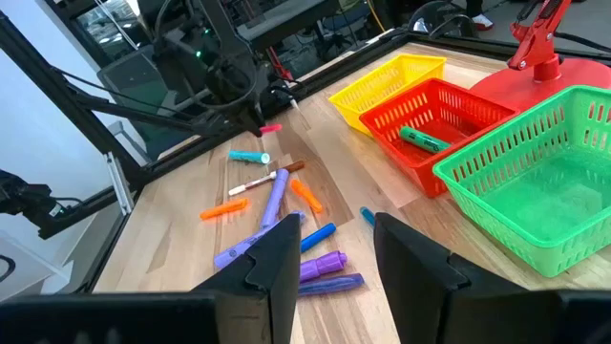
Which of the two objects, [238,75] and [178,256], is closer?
[178,256]

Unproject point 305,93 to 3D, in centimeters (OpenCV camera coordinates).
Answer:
(-1.6, -18.7, 74.0)

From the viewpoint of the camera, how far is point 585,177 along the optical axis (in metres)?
0.261

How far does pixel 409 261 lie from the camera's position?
7.4 cm

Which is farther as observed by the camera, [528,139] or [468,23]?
[468,23]

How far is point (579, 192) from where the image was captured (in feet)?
0.832

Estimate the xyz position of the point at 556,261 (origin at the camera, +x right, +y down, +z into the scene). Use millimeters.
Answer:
(153, 57, 191)

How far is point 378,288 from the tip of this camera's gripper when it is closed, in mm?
184

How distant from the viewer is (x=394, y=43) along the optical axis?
734 mm

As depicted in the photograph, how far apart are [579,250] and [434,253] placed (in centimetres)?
18.5

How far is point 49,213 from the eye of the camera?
2.411 feet

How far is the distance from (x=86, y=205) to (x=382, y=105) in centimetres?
76.6

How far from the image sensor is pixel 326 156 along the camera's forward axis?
481 mm

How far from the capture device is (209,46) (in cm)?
46.0

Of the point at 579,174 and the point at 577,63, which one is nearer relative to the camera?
the point at 579,174

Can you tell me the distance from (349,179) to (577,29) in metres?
2.652

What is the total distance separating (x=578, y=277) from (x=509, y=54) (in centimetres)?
37.0

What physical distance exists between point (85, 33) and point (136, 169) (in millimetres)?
3248

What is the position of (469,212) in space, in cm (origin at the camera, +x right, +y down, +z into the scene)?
(13.5, 3.5, 26.2)

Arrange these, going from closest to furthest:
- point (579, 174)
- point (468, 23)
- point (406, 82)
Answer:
1. point (579, 174)
2. point (406, 82)
3. point (468, 23)

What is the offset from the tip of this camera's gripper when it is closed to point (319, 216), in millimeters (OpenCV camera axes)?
(-1, 36, 266)

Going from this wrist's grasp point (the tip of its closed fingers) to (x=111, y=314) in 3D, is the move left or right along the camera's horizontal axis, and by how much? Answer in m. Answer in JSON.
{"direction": "left", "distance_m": 0.033}

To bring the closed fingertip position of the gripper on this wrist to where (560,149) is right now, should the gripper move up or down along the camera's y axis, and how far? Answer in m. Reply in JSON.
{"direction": "up", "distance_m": 0.039}

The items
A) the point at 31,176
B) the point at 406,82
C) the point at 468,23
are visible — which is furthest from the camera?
the point at 31,176

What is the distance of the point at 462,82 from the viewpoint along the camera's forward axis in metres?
0.477

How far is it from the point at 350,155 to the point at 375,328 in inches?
10.20

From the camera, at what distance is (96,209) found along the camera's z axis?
75.9 cm
